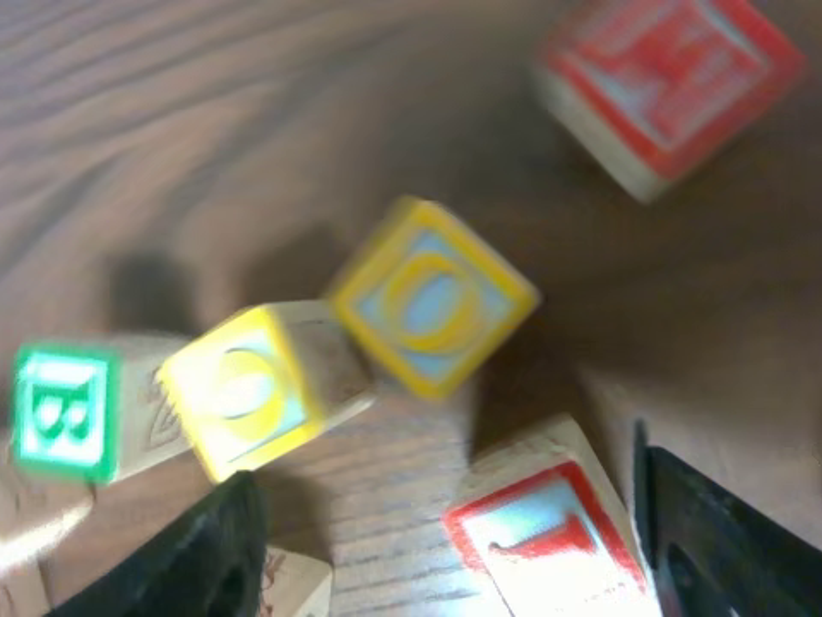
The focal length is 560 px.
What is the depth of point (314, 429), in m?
0.114
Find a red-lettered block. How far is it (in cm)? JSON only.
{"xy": [668, 69], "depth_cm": 9.5}
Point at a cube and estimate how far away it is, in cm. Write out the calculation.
Position in the image: (98, 431)
Opposite edges: (100, 342), (102, 482)
Apparent size = √((102 − 100)² + (482 − 342)²) = 140 px
Real size ≈ 3.2 cm
Depth = focal length × real size / apparent size = 560 × 3.2 / 140 = 12.8 cm
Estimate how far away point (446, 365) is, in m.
0.107
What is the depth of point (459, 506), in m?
0.109
